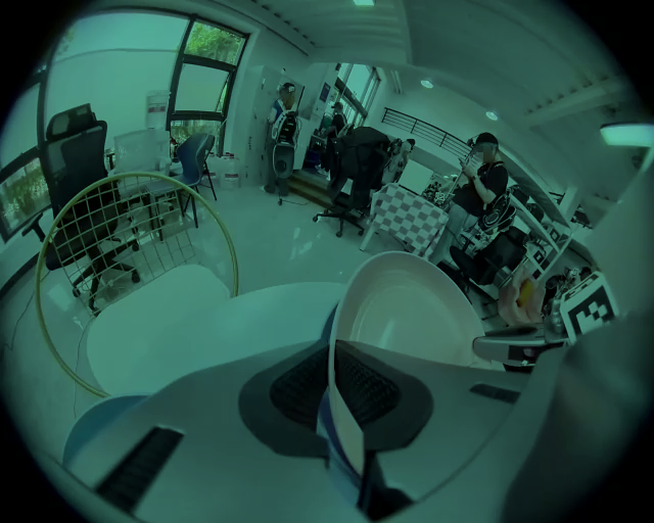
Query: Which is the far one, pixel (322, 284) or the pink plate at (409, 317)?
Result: pixel (322, 284)
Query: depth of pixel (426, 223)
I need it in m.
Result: 1.20 metres
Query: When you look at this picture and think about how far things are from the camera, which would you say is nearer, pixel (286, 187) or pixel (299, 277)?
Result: pixel (299, 277)
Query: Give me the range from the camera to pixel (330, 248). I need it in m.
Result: 1.51 metres
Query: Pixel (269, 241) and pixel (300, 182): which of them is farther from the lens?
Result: pixel (300, 182)
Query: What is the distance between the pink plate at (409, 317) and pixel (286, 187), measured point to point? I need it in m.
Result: 2.40 metres
